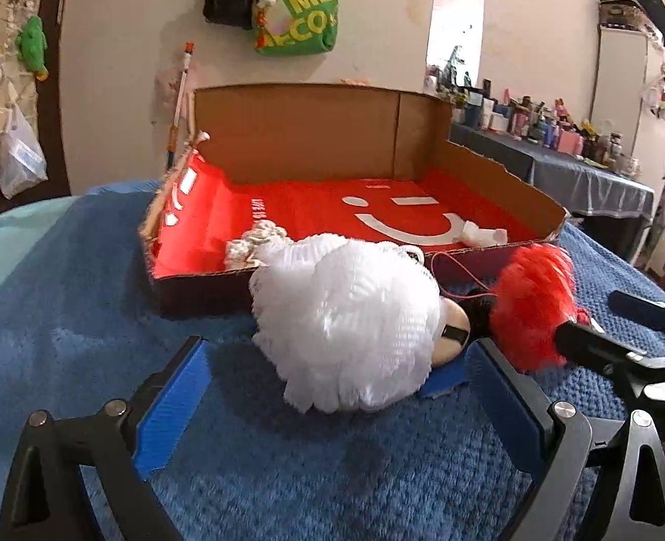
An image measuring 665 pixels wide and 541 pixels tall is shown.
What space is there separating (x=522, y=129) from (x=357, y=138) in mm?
1323

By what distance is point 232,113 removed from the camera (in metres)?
0.353

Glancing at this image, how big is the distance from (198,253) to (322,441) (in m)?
0.169

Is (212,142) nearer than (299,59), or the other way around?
(212,142)

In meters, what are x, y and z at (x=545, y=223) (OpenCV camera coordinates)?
(0.219, -0.045, 0.271)

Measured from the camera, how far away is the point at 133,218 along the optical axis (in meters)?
0.312

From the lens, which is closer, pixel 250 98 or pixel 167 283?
pixel 167 283

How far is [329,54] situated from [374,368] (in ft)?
4.429

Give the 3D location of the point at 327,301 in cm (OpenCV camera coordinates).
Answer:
(-0.2, 1.1, 11.6)

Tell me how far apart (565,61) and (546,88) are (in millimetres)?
277

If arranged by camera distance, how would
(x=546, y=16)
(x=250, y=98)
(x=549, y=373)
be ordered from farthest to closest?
(x=546, y=16), (x=250, y=98), (x=549, y=373)

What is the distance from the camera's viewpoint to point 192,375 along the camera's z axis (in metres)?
0.093

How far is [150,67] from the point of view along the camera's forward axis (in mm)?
969

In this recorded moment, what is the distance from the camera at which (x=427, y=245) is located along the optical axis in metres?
0.302

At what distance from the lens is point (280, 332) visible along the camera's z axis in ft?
0.409

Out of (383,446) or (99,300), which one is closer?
(383,446)

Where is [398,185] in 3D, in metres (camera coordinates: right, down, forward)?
(0.096, -0.124, 0.448)

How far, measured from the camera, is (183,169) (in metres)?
0.283

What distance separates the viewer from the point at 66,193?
44.18 inches

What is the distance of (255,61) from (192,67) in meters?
0.265

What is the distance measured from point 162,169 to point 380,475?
1.465 meters

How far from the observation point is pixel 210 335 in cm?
18.8

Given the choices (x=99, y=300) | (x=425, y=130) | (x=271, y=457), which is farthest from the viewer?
(x=425, y=130)
